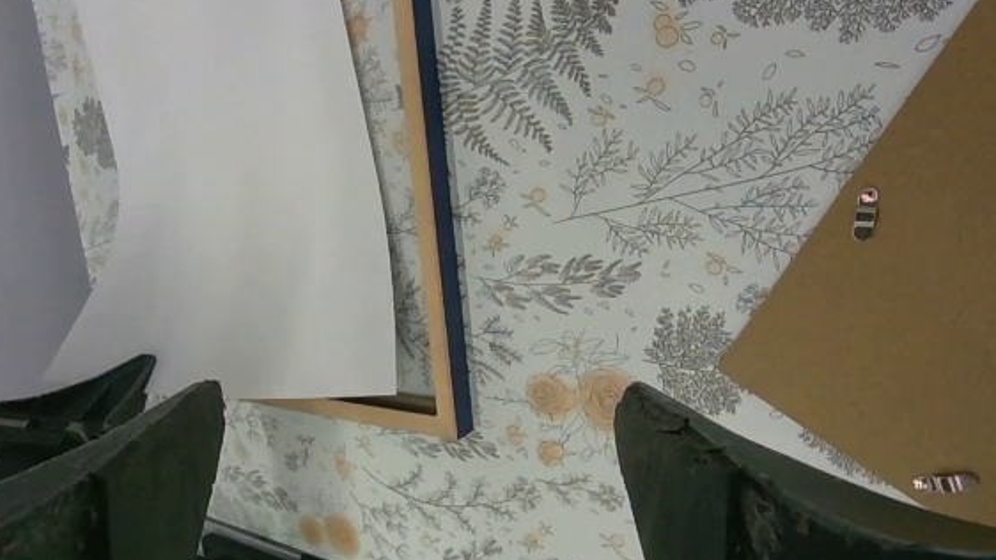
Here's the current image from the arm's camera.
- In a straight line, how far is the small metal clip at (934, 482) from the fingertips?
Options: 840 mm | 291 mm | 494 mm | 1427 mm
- 291 mm
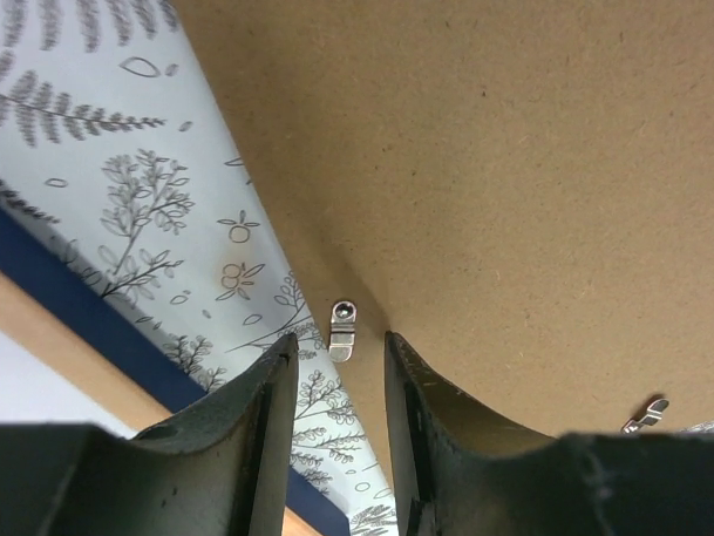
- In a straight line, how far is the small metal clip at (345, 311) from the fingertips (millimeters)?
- 11 mm
